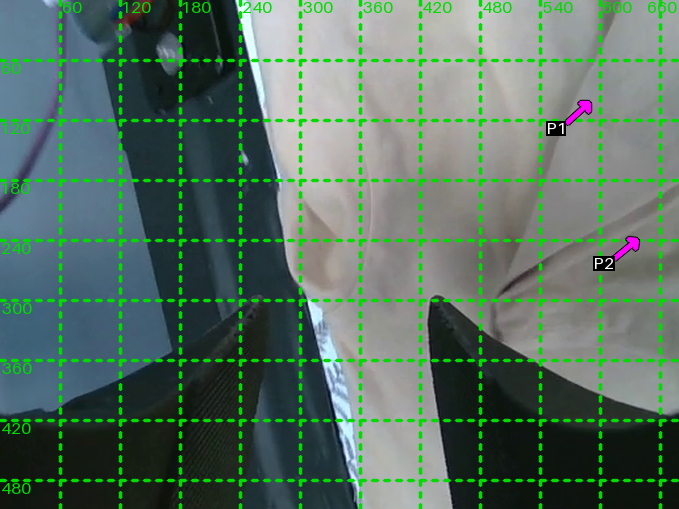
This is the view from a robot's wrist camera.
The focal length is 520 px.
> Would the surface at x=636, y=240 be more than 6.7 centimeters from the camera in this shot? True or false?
true
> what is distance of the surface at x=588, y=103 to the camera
14.9 centimeters
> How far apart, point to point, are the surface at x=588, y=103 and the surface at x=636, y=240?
4.6 centimeters
